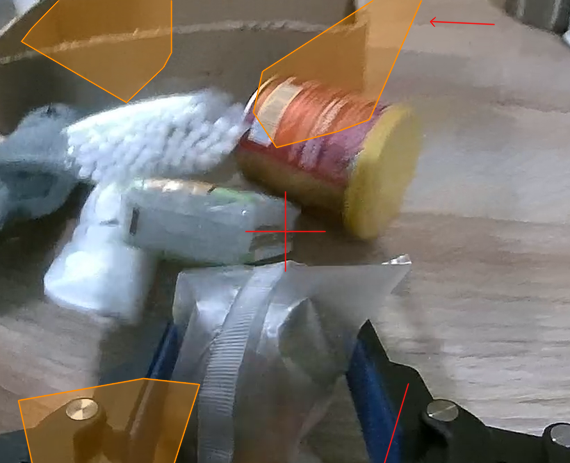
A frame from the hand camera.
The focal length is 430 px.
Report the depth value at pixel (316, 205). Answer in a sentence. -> Pixel (316, 205) is at a depth of 0.169 m.
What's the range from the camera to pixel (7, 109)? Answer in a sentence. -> The camera sees pixel (7, 109) at a depth of 0.232 m.
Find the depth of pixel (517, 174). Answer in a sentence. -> In this image, the depth of pixel (517, 174) is roughly 0.201 m.
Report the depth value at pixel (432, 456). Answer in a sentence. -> The distance between the lens and pixel (432, 456) is 0.068 m.
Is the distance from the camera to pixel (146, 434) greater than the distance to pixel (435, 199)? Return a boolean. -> false
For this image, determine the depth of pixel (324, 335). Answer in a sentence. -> The z-distance from the camera to pixel (324, 335) is 0.100 m.
